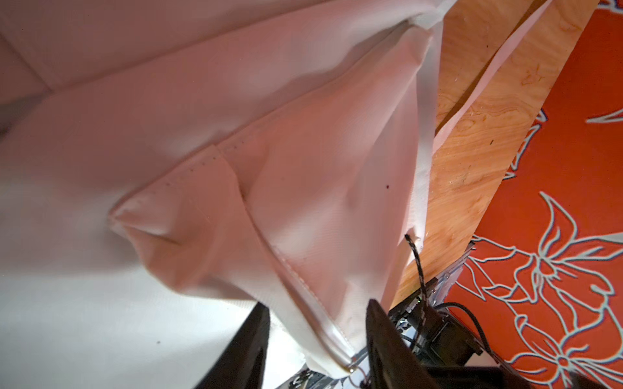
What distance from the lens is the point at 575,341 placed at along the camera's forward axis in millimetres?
531

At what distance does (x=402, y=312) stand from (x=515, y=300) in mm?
388

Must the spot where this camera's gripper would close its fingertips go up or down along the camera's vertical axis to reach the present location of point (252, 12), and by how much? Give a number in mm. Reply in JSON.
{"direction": "up", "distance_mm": 123}

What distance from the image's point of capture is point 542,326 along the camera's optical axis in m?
0.576

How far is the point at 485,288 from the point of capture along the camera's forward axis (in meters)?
0.676

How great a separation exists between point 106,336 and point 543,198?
0.787m

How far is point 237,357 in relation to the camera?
0.211 ft

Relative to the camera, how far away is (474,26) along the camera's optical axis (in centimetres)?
21.1

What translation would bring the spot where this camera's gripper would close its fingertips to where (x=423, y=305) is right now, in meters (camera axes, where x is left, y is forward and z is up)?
(-0.242, 0.397, -0.199)

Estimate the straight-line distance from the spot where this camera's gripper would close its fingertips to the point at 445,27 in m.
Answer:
0.234

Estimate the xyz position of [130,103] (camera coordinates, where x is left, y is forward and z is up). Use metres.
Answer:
(0.074, 0.086, 0.031)

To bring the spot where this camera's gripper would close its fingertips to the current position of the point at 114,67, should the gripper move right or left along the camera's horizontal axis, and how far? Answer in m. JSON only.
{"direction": "left", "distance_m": 0.075}

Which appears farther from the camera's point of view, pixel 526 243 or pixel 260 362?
pixel 526 243

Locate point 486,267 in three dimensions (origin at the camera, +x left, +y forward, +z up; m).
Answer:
(-0.520, 0.664, -0.231)

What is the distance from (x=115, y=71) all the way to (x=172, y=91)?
18 millimetres

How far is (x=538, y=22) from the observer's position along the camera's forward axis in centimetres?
28.3

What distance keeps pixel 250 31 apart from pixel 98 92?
6.3 cm

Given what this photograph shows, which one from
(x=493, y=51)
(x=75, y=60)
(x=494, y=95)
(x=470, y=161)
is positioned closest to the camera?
(x=75, y=60)

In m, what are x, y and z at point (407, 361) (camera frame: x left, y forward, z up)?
(-0.026, 0.063, -0.047)

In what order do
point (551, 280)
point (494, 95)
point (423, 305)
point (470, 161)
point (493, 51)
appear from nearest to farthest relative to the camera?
point (493, 51)
point (494, 95)
point (470, 161)
point (423, 305)
point (551, 280)

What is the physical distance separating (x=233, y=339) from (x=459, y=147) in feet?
1.136

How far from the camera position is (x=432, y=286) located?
56.0 cm

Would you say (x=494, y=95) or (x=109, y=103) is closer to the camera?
(x=109, y=103)

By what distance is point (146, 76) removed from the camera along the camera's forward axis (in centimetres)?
8.5

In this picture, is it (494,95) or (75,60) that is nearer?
(75,60)

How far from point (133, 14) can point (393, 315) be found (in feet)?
1.881

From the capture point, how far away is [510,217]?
594 mm
